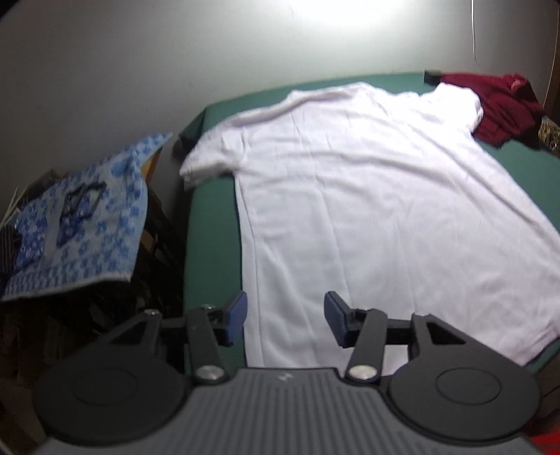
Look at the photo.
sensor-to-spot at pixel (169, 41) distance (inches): 19
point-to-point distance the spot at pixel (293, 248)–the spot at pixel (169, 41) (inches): 25
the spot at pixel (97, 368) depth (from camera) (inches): 2
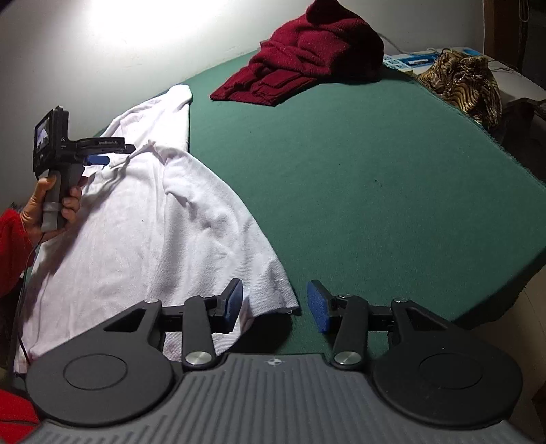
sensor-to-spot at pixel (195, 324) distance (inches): 3
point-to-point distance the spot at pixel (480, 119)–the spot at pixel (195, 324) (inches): 24
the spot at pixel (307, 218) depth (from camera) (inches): 8
